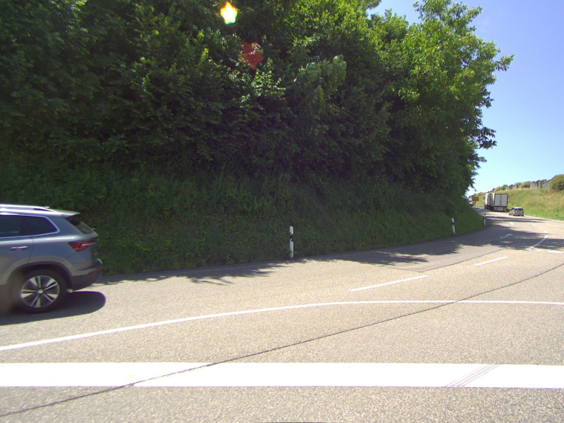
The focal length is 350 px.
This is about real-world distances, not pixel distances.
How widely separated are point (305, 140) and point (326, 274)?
28.8 ft

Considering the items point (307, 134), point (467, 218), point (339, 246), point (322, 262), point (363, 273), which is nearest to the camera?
point (363, 273)

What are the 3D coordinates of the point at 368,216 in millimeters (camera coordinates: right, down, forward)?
(4372, 233, 17277)

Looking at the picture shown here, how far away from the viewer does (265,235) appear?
12.4 meters

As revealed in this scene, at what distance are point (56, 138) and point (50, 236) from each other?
572cm

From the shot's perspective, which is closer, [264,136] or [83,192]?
[83,192]

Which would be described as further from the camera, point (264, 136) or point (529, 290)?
point (264, 136)

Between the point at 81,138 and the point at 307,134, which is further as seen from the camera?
the point at 307,134

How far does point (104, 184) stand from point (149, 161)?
193cm

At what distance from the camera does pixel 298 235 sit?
13.2 meters

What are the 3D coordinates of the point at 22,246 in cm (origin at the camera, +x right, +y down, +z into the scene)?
(-394, 51, 544)

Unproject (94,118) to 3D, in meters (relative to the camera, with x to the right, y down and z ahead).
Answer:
(-5.79, -2.77, 11.05)

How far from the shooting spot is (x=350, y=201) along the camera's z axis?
16768mm

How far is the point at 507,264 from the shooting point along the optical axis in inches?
390

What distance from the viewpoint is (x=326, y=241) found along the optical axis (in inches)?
546

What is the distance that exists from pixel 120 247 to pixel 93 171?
5.72 m

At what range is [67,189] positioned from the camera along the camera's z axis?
10057mm

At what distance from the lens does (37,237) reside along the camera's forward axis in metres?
5.60

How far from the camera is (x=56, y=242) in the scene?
564 cm

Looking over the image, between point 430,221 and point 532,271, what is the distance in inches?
520

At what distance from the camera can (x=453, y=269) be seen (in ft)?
29.4

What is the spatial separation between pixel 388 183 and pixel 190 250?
47.4ft

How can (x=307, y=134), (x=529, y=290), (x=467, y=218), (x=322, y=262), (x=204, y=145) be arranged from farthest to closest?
1. (x=467, y=218)
2. (x=307, y=134)
3. (x=204, y=145)
4. (x=322, y=262)
5. (x=529, y=290)
